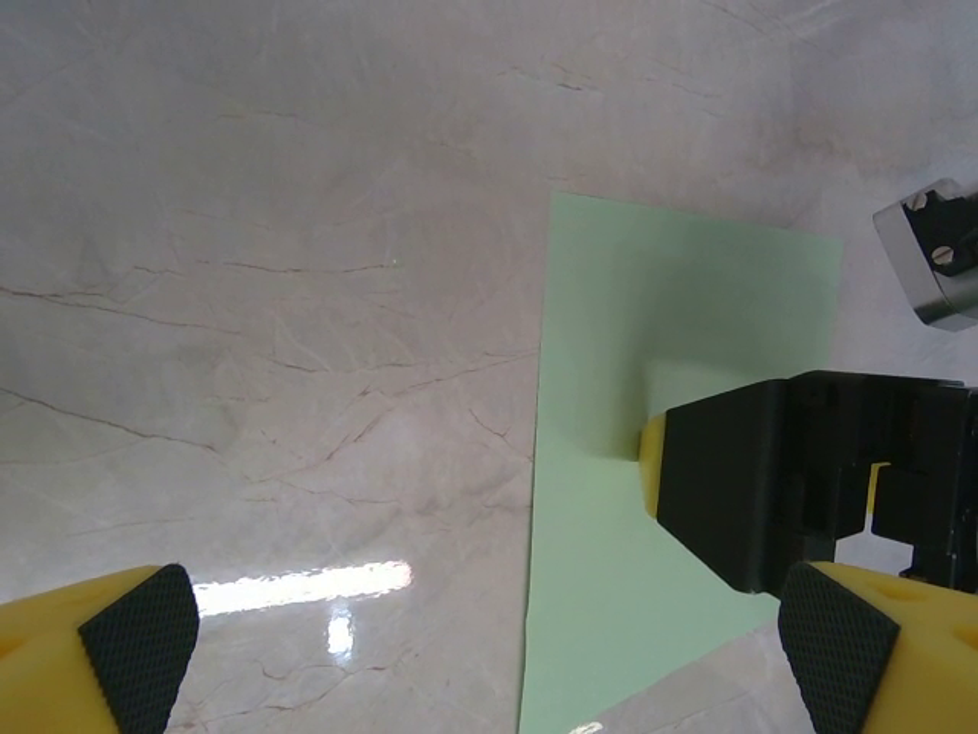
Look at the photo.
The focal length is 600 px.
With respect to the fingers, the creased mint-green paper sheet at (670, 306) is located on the right.
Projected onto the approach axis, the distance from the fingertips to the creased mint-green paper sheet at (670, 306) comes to 144 mm.
